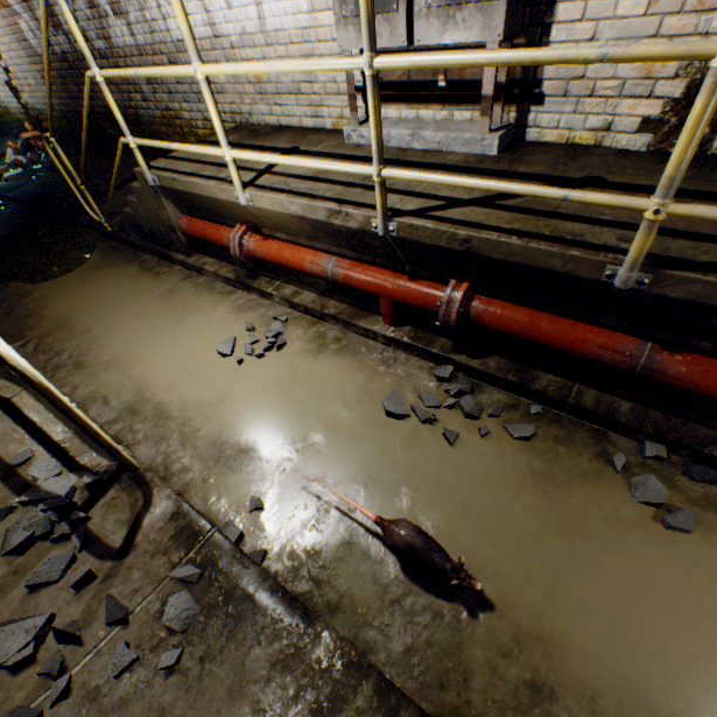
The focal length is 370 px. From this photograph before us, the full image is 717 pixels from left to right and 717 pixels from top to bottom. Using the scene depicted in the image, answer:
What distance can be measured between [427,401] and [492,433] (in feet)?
1.42

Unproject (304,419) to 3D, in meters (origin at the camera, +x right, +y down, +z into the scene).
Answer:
(-0.36, 0.40, 2.47)

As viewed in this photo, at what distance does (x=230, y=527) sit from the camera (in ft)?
6.49

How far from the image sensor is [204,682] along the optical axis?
1.44 metres

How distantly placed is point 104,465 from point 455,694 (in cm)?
216

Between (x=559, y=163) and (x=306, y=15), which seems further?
(x=306, y=15)

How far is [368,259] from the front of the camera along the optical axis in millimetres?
2812

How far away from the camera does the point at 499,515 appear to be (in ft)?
6.23

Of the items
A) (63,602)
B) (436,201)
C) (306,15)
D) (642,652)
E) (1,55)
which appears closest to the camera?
(642,652)

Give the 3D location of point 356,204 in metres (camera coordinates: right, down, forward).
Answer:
(-0.02, -0.97, 2.37)

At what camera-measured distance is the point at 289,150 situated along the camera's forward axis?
331 centimetres

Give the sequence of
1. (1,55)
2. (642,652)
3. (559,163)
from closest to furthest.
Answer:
(642,652) < (559,163) < (1,55)

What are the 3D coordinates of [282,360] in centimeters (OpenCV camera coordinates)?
(-59, 2, 289)

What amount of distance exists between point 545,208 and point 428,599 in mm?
2063

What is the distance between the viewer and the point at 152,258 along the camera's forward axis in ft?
14.3

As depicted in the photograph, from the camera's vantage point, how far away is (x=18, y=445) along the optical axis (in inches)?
85.2

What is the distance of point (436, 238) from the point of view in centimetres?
208

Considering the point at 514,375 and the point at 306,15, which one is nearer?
the point at 514,375

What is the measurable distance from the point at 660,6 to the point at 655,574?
2.86 meters

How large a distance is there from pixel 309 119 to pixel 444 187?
210 centimetres

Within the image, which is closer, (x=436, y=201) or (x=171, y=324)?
(x=436, y=201)

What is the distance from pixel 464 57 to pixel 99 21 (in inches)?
215

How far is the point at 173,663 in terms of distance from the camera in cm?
146
